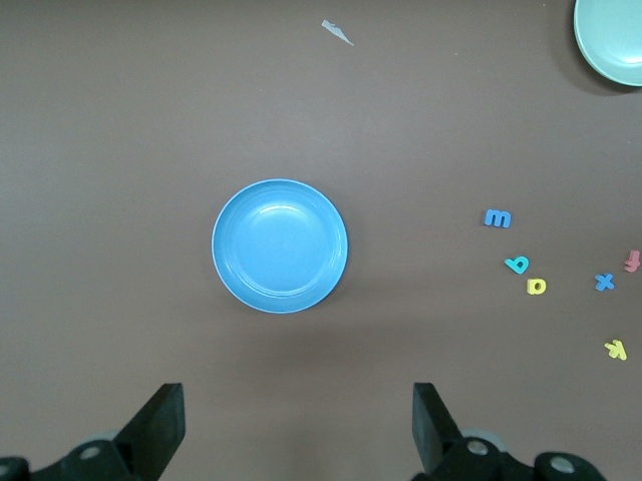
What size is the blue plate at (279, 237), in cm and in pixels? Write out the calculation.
Physical size ≈ 19.8 cm
Edges: (212, 246), (347, 246)
Size in pixels = 347 - 212 = 135 px
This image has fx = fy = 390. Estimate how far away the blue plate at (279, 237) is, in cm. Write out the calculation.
Distance from the camera = focal length × physical size / size in pixels = 390 × 19.8 / 135 = 57.2 cm
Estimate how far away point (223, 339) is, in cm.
61.0
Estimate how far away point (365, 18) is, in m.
0.55
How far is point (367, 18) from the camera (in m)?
0.55
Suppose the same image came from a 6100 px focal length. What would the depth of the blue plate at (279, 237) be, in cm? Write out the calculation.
Distance from the camera = focal length × physical size / size in pixels = 6100 × 19.8 / 135 = 894.7 cm
